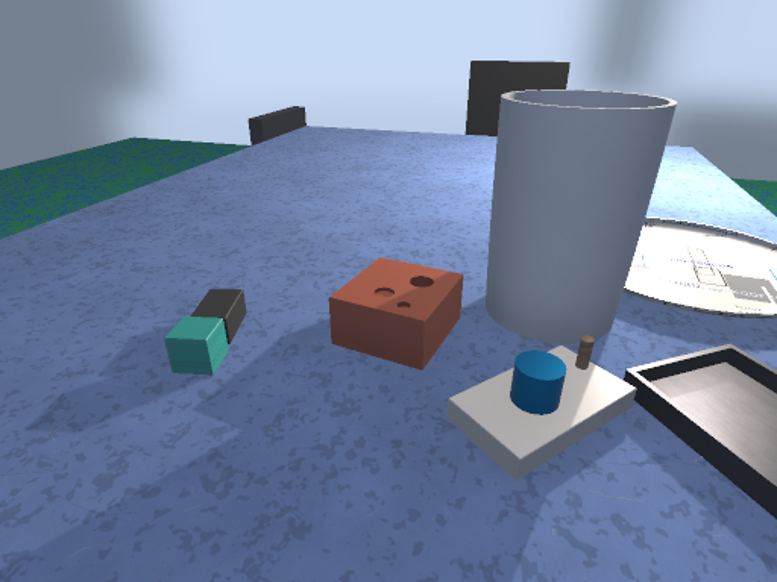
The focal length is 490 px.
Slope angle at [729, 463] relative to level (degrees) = 89°
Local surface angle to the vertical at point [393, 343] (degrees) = 0°
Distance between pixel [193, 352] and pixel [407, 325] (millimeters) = 155 mm
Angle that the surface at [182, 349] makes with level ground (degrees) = 90°
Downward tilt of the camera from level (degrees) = 28°
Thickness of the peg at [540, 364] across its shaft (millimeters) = 31 mm
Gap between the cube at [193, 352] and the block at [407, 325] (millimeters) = 81 mm
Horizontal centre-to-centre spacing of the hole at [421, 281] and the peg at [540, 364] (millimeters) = 132 mm
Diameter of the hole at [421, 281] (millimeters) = 20 mm
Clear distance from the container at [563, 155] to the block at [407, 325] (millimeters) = 25 mm
